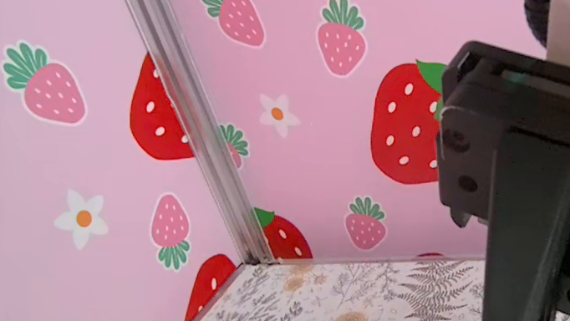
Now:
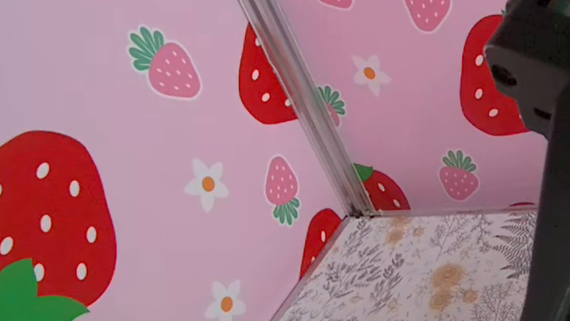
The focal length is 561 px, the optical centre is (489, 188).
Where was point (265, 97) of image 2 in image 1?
[159, 131]
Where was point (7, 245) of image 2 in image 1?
out of view
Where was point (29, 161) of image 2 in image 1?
out of view
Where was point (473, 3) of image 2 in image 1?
[388, 51]
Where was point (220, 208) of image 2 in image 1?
[95, 246]
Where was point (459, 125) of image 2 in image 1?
[368, 172]
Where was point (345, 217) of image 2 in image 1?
[240, 264]
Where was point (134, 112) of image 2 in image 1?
[2, 133]
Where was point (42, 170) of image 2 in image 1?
out of view
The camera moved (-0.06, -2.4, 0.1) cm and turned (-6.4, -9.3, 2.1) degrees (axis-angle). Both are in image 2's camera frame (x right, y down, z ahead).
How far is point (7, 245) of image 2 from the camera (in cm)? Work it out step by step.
In image 1: out of view, so can't triangulate
Depth ~ 52.7 cm
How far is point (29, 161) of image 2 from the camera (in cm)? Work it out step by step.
In image 1: out of view, so can't triangulate
Depth ~ 54.7 cm
